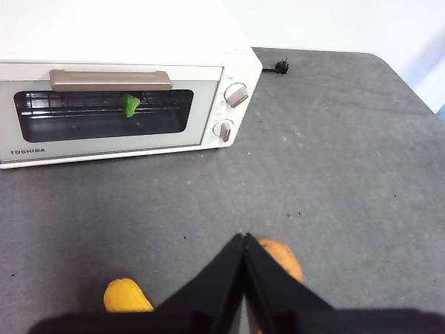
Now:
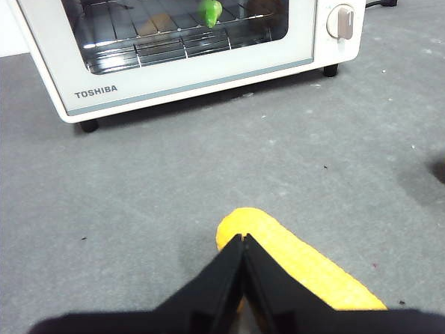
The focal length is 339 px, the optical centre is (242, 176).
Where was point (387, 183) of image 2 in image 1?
hidden
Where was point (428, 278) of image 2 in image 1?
hidden
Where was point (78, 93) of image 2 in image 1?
[13, 152]
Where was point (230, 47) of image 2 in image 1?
[140, 133]
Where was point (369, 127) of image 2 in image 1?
[221, 207]
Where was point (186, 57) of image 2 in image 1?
[103, 136]
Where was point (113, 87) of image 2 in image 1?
[42, 150]
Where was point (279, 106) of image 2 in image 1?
[169, 172]
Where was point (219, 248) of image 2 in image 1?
[105, 303]
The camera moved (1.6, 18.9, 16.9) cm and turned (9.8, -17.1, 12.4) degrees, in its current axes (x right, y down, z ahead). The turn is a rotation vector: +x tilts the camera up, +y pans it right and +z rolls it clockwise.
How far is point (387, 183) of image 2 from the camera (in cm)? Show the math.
Match in image 1: hidden, so can't triangulate
Depth ≈ 29.9 cm
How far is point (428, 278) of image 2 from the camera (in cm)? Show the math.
Match in image 1: hidden, so can't triangulate
Depth ≈ 22.7 cm
